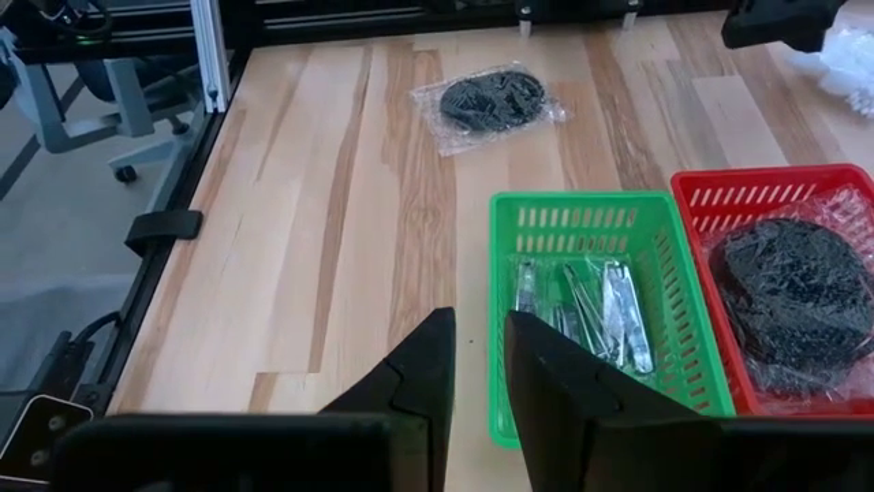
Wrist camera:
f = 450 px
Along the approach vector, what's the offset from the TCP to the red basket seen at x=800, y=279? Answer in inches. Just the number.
5.3
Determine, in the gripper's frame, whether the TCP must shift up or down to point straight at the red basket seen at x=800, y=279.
down
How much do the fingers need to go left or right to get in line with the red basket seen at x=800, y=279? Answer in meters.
0.199 right
